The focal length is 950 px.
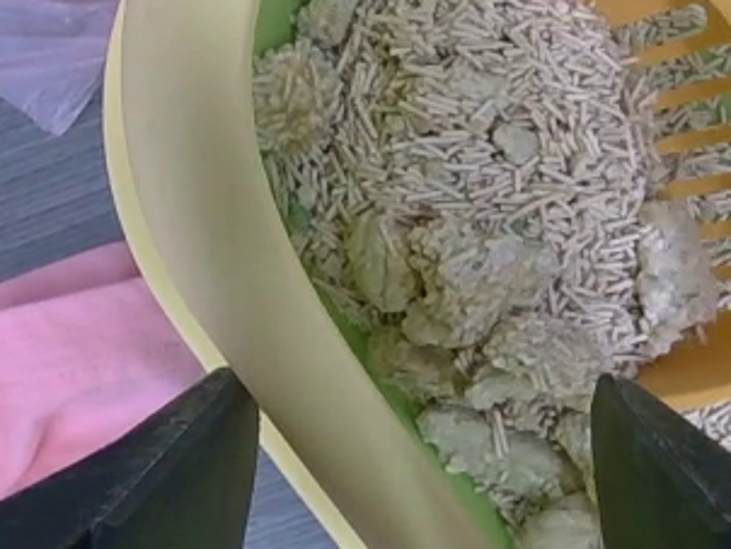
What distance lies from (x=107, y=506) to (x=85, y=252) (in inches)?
7.40

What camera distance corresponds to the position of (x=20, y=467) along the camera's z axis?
0.266 metres

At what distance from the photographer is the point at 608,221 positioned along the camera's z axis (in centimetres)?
23.1

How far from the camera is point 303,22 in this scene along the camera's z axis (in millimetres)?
224

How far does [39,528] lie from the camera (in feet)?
0.277

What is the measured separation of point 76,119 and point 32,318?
5.7 centimetres

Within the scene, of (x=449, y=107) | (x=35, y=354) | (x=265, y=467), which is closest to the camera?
(x=449, y=107)

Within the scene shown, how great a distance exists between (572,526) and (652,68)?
116mm

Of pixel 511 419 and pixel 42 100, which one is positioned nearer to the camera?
pixel 511 419

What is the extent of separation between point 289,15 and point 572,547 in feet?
0.481

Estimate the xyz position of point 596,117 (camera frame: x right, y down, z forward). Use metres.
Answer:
(0.057, -0.039, 0.230)

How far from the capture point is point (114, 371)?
0.835 ft

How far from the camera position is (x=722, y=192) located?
237mm

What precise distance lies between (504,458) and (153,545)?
149 mm

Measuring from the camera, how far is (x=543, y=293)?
231 mm

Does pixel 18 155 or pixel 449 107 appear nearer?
pixel 449 107

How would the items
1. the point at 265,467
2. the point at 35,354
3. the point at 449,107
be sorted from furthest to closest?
the point at 265,467, the point at 35,354, the point at 449,107

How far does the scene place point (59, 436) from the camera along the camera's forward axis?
263mm

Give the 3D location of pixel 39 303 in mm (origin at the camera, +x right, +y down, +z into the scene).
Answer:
(-83, 7, 249)

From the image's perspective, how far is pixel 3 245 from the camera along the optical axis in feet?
0.898

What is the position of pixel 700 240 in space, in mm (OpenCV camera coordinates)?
(85, -9, 235)

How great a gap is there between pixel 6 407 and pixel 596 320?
0.508 feet
